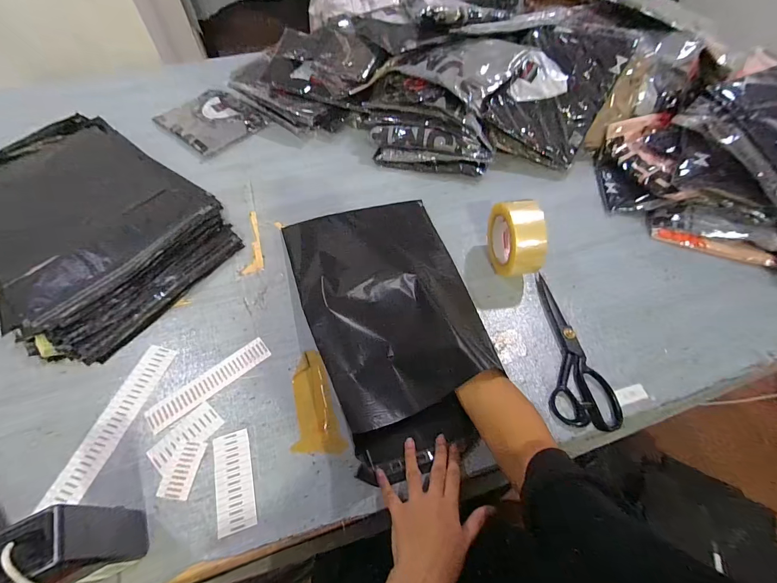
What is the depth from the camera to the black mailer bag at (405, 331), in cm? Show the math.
Edge pixels: (343, 211), (424, 410)
Real size parallel to the image plane ≈ 32.4 cm
Apparent size = √((424 − 343)² + (410 − 211)²) = 215 px
Focal length ≈ 350 px
Distance = focal length × real size ÷ apparent size = 350 × 32.4 ÷ 215 = 52.7 cm
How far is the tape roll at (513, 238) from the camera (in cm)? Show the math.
Edge pixels: (518, 200), (518, 276)
Real size parallel to the image plane ≈ 12.2 cm
Apparent size = 276 − 200 = 76 px
Distance = focal length × real size ÷ apparent size = 350 × 12.2 ÷ 76 = 56.2 cm
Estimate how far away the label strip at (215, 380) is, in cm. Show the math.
Edge pixels: (147, 424), (265, 345)
Real size parallel to the image plane ≈ 19.9 cm
Apparent size = √((265 − 147)² + (424 − 345)²) = 142 px
Distance = focal length × real size ÷ apparent size = 350 × 19.9 ÷ 142 = 49.0 cm
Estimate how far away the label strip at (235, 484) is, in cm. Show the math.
Edge pixels: (232, 433), (237, 532)
Real size parallel to the image plane ≈ 12.1 cm
Apparent size = √((237 − 232)² + (532 − 433)²) = 99 px
Distance = focal length × real size ÷ apparent size = 350 × 12.1 ÷ 99 = 42.8 cm
